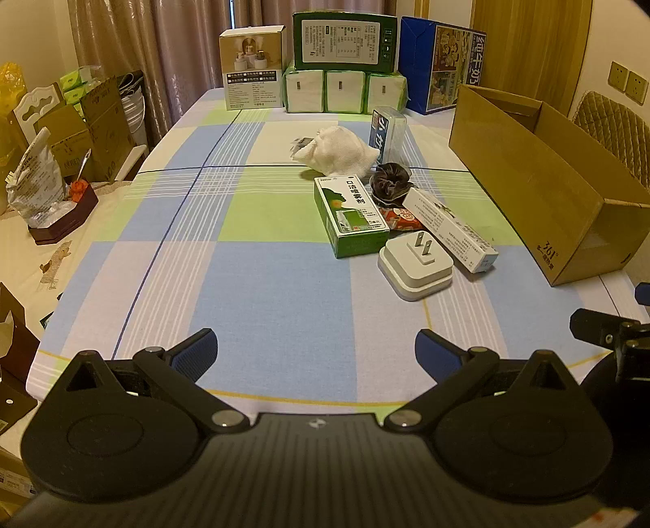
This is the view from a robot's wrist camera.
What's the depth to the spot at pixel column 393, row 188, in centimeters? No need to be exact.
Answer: 36 centimeters, roughly.
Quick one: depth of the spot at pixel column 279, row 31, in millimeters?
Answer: Its depth is about 492 millimeters.
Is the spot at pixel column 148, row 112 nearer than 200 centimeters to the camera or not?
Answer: yep
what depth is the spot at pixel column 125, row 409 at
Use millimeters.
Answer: 55 millimeters from the camera.
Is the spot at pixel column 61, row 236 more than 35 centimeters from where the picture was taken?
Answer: yep
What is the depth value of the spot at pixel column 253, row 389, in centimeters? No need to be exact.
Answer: 22 centimeters, roughly.
